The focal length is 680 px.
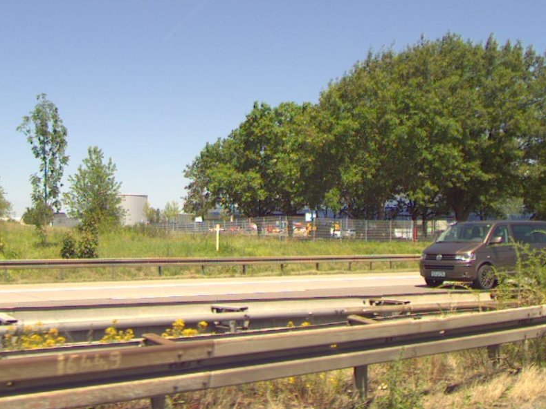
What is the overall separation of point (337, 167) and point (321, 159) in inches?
300

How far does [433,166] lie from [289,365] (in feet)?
174

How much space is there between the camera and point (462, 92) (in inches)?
2314

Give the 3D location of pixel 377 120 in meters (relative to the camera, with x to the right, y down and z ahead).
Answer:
(8.59, -6.89, 60.49)

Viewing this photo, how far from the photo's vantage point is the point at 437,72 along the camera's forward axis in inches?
2327

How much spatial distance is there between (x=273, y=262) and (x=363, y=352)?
28.0m

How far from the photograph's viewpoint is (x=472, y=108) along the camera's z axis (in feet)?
197

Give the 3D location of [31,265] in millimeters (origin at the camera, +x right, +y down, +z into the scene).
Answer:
(-9554, 2345, 25813)

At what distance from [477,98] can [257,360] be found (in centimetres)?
5759

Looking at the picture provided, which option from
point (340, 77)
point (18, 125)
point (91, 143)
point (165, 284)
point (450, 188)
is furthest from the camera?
point (450, 188)

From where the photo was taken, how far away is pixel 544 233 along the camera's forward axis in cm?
822

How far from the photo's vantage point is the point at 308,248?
36.9 meters

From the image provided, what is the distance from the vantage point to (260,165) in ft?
246

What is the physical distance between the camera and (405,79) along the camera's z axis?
55.5 meters

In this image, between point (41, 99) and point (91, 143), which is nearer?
point (41, 99)

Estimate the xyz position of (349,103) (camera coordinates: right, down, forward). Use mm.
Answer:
(5903, -7809, 57062)

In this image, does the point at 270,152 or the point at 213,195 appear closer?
the point at 270,152

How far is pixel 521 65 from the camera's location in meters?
62.8

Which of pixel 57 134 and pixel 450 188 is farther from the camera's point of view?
pixel 450 188

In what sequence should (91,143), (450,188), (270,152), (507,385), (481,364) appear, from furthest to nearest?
(270,152)
(450,188)
(91,143)
(481,364)
(507,385)

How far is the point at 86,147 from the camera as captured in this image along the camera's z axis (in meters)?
51.2

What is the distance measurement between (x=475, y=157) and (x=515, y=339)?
165 feet

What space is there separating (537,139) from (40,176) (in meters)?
48.0
